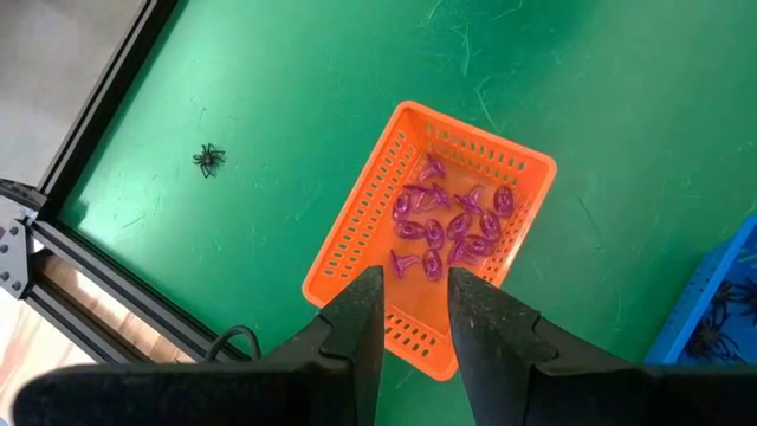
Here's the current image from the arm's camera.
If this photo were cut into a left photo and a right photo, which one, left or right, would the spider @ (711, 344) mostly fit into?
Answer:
right
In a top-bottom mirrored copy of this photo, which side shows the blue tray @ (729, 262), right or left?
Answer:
right
